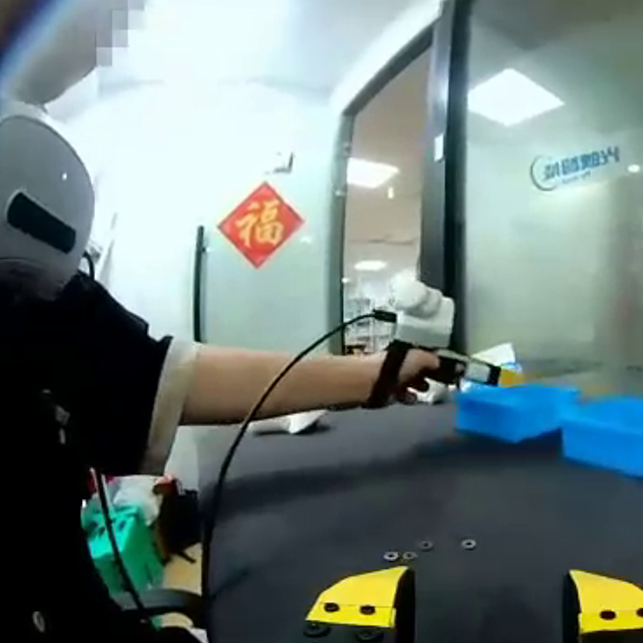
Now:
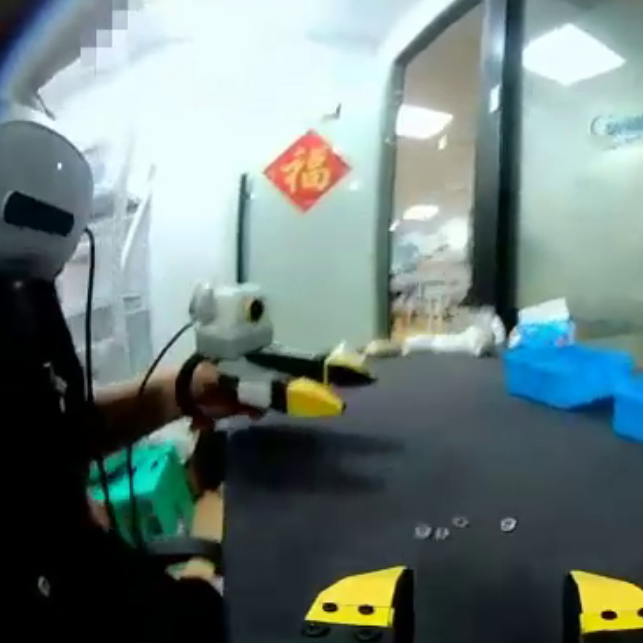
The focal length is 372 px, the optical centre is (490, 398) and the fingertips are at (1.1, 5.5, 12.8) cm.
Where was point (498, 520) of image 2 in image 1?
[459, 541]
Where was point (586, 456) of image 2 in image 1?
[537, 481]
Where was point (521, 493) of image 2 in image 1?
[479, 517]
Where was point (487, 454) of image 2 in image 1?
[445, 486]
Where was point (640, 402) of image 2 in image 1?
[587, 426]
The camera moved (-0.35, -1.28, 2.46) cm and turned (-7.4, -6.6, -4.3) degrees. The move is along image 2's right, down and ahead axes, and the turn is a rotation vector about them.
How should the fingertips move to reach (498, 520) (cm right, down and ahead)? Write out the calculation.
Same point in image 1: (459, 541)
Lens distortion: too large to triangulate
Depth by eye ≈ 23.7 cm
Right of the camera ≈ 0.5 cm
Down from the camera ≈ 8.1 cm
Offset = (right, down, depth) - fingertips = (0.5, 8.1, 23.7) - (1.1, 5.5, 12.8) = (-0.6, 2.6, 10.9) cm
Between the fingers? no
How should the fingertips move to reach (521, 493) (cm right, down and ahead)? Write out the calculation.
Same point in image 1: (479, 517)
Lens distortion: too large to triangulate
Depth by eye ≈ 27.1 cm
Right of the camera ≈ 2.3 cm
Down from the camera ≈ 7.1 cm
Offset = (right, down, depth) - fingertips = (2.3, 7.1, 27.1) - (1.1, 5.5, 12.8) = (1.2, 1.6, 14.3) cm
Between the fingers? no
